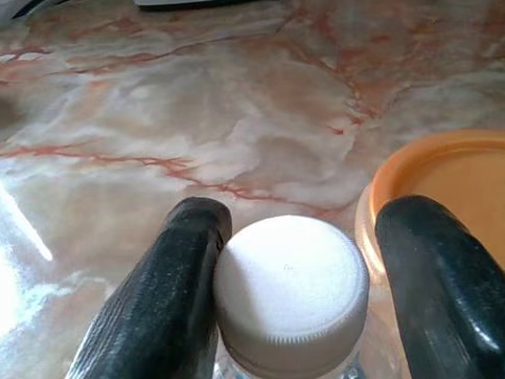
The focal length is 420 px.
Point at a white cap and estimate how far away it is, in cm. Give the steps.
Position in the image: (291, 279)
Opposite edges: (215, 299), (367, 299)
Span in pixels = 367 − 215 = 152 px
Actual span ≈ 2.8 cm
Distance from the camera = focal length × actual span ÷ span in pixels = 420 × 2.8 ÷ 152 = 7.7 cm
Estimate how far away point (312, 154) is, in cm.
31.8
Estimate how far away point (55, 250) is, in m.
0.264
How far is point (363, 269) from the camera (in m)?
0.081
